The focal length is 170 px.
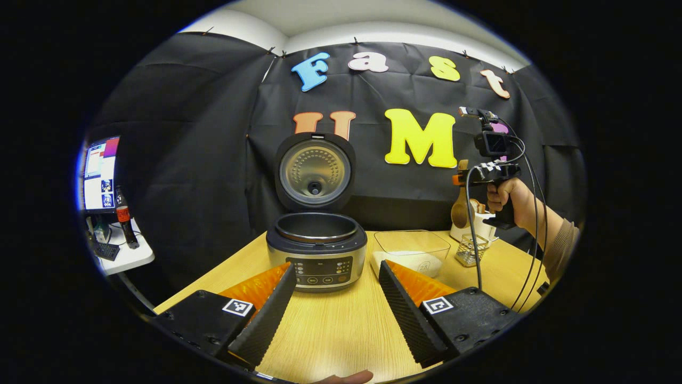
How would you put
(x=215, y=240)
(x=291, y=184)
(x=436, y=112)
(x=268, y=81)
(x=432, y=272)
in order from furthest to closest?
1. (x=268, y=81)
2. (x=215, y=240)
3. (x=436, y=112)
4. (x=291, y=184)
5. (x=432, y=272)

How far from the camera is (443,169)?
2.050 ft

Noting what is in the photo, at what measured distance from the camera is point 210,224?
636 millimetres

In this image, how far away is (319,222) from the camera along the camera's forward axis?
0.427 meters

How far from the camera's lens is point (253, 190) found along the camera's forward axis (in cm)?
81.2

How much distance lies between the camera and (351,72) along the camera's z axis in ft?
2.244

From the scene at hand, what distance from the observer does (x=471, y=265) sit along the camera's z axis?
34.3 centimetres

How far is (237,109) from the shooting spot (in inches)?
27.39

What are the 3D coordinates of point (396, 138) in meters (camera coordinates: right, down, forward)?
(0.241, -0.268, 0.664)

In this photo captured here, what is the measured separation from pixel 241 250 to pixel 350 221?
13.88 inches

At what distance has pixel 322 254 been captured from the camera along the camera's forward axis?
25.5 centimetres

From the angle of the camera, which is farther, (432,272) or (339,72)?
(339,72)

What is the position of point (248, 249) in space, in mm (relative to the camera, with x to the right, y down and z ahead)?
(-288, 198, 446)

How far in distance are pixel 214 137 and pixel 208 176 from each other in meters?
0.222

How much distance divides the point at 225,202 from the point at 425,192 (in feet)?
3.099

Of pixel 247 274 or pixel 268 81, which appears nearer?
pixel 247 274

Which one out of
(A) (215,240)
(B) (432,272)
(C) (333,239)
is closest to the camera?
(C) (333,239)

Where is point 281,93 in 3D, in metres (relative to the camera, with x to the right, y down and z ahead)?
(-0.340, -0.659, 0.779)

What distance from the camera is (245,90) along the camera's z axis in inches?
27.56

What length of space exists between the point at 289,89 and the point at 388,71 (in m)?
0.566

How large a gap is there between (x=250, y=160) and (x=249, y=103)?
40.5cm

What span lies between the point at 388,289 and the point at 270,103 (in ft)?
3.424
